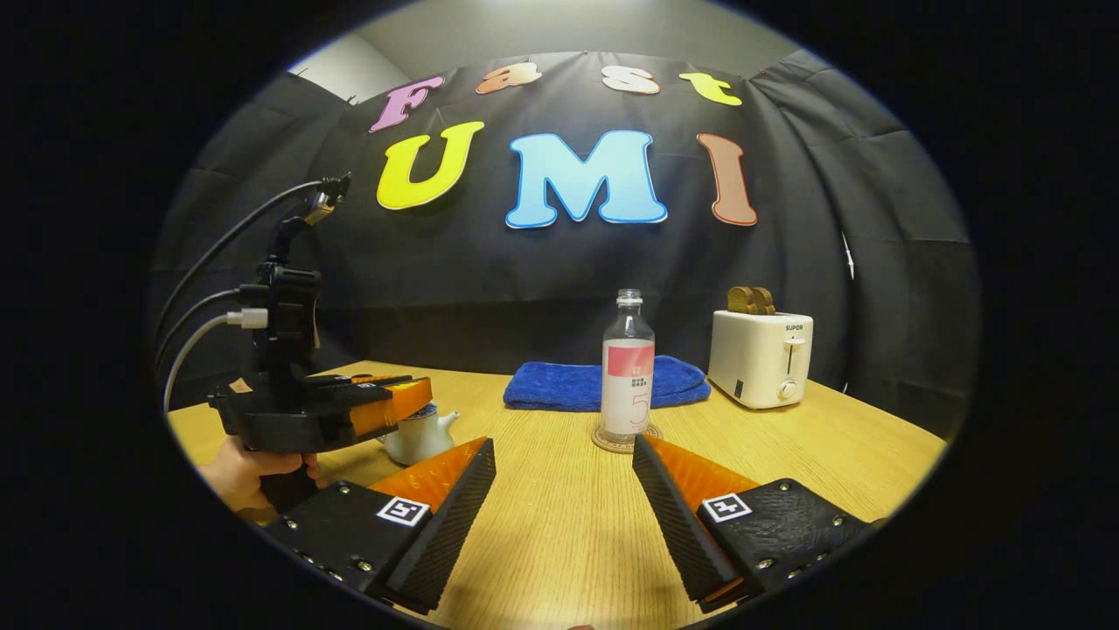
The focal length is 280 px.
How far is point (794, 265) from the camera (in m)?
0.516
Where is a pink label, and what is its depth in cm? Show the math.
Pixel: (627, 367)
Edges: (606, 362), (653, 360)
Span in pixels = √((653 − 606)² + (362 − 360)²) = 47 px
Actual span ≈ 4.8 cm
Distance from the camera = focal length × actual span ÷ span in pixels = 280 × 4.8 ÷ 47 = 28.6 cm
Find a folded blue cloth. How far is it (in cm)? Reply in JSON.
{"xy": [576, 385], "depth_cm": 43.4}
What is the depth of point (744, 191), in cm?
51.5
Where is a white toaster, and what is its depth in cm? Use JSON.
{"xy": [761, 359], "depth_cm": 31.4}
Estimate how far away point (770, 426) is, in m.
0.270
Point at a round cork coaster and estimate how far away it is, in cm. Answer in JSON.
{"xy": [615, 446], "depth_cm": 27.9}
